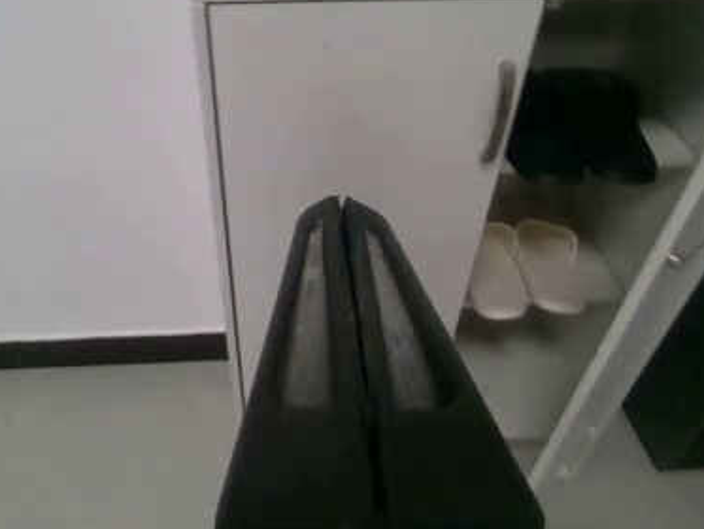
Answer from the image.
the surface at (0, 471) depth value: 81.3 centimeters.
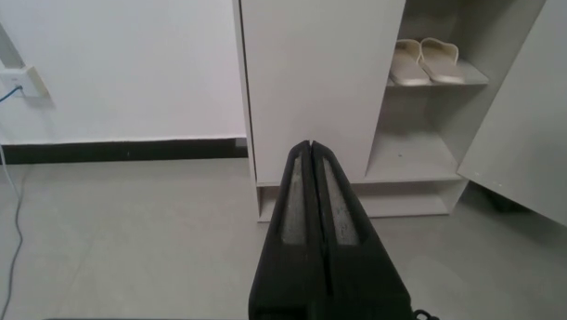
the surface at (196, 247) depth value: 63.3 centimeters.
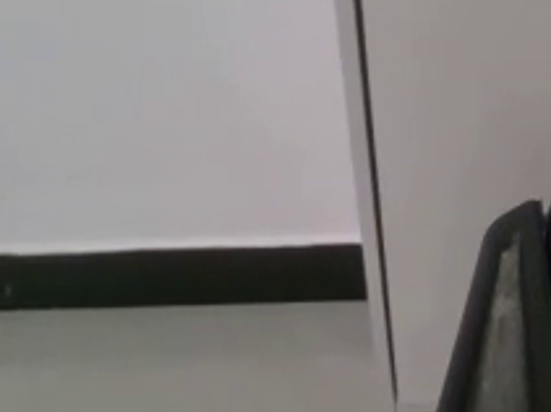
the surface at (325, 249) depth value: 74.7 centimeters.
